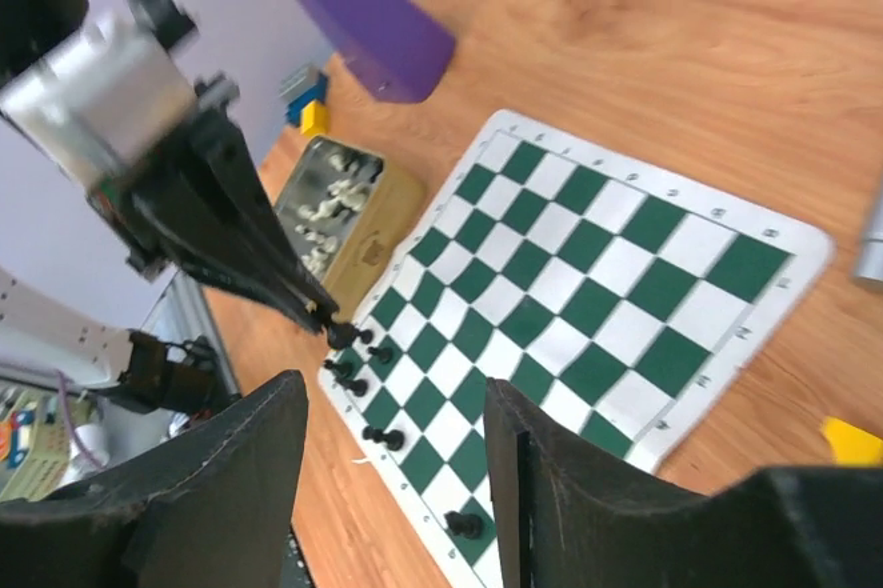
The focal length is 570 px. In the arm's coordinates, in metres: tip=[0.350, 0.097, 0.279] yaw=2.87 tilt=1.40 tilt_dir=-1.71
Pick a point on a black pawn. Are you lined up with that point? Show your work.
Black pawn: pixel (462, 523)
Where the gripper would land if lowered straight down: (693, 508)
Gap right in the image: about -0.156 m
Gap up in the image: about 0.004 m
Image right, in the arm's axes = (cos(yaw), sin(yaw)) = (cos(2.87), sin(2.87)) = (-0.963, 0.268)
Image up, in the arm's axes = (-sin(yaw), cos(yaw)) = (-0.268, -0.963)
Move = gap right * image right + gap up * image up = -0.156 * (-0.963, 0.268) + 0.004 * (-0.268, -0.963) = (0.149, -0.046) m
Goal = tip + move = (0.350, 0.097) + (0.149, -0.046) = (0.499, 0.051) m
Distance to move = sqrt(0.149^2 + (-0.046)^2) = 0.156 m
Lined up (within 0.02 m)? 0.156 >= 0.02, so no
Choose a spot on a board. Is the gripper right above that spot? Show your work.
Board: pixel (592, 280)
Where the gripper would land if lowered straight down: (693, 508)
Gap right in the image: about -0.036 m
Gap up in the image: about 0.167 m
Image right, in the arm's axes = (cos(yaw), sin(yaw)) = (cos(2.87), sin(2.87)) = (-0.963, 0.268)
Image up, in the arm's axes = (-sin(yaw), cos(yaw)) = (-0.268, -0.963)
Move = gap right * image right + gap up * image up = -0.036 * (-0.963, 0.268) + 0.167 * (-0.268, -0.963) = (-0.010, -0.170) m
Goal = tip + move = (0.350, 0.097) + (-0.010, -0.170) = (0.340, -0.073) m
Distance to move = sqrt((-0.010)^2 + (-0.170)^2) = 0.170 m
Lined up (within 0.02 m)? 0.170 >= 0.02, so no
